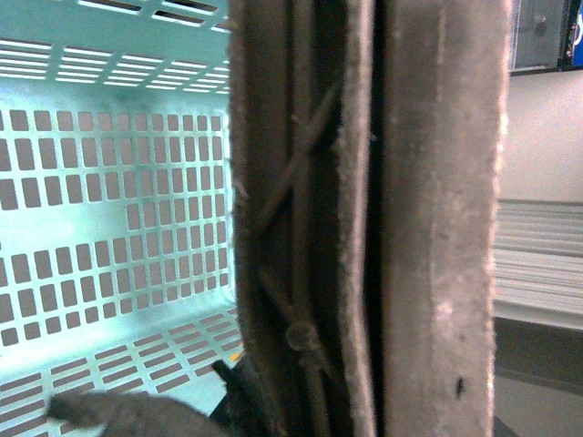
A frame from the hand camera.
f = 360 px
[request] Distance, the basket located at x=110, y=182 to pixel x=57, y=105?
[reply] 6.1 centimetres
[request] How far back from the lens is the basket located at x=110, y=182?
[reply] 27.2 centimetres
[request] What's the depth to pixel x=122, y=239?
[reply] 28.7 centimetres
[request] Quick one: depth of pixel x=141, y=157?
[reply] 28.2 centimetres
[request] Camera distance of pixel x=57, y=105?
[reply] 24.3 centimetres
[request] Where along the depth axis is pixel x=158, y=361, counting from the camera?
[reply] 27.3 centimetres
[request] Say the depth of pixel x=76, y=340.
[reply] 28.2 centimetres
